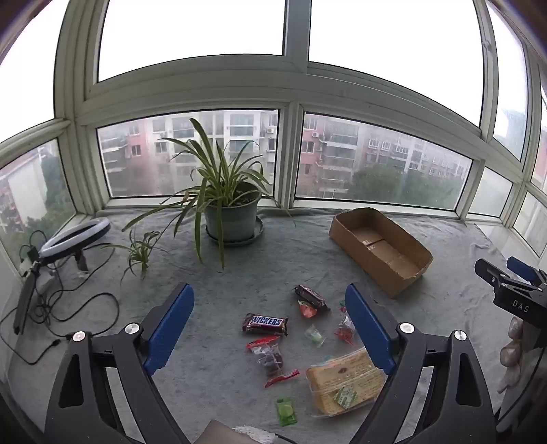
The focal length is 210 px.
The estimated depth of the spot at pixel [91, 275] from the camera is 37 centimeters.
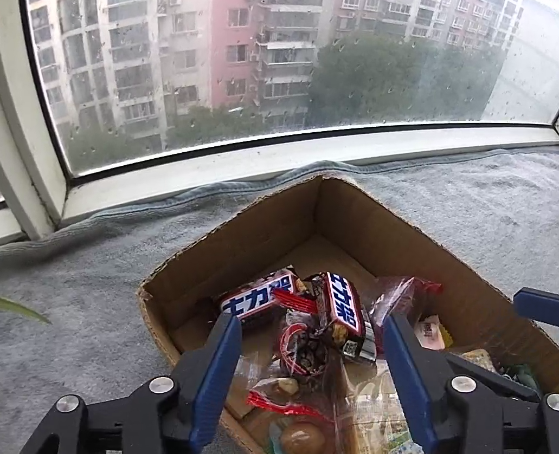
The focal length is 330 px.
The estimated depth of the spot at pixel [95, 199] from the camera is 28 centimeters.
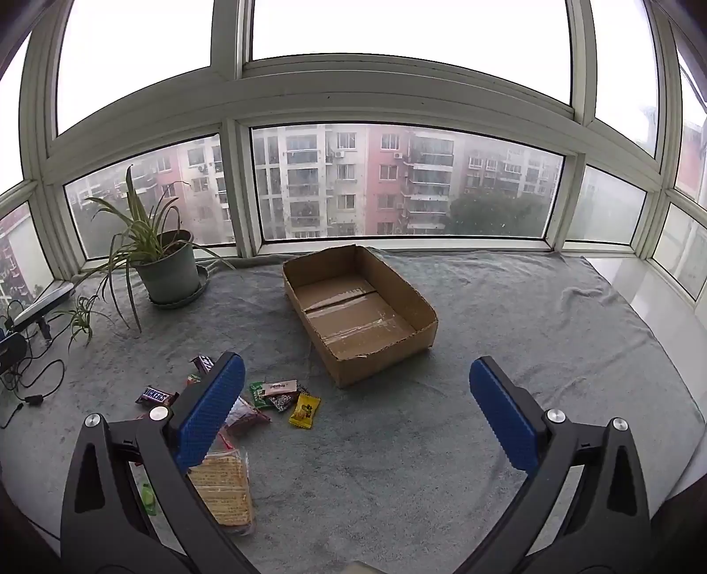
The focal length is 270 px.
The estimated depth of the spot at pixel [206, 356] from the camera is 37 centimeters.
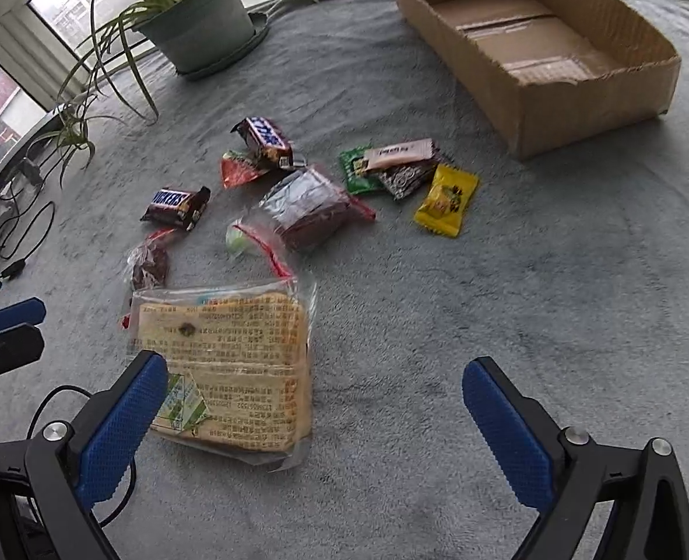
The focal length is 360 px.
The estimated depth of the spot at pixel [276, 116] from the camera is 30 centimeters.
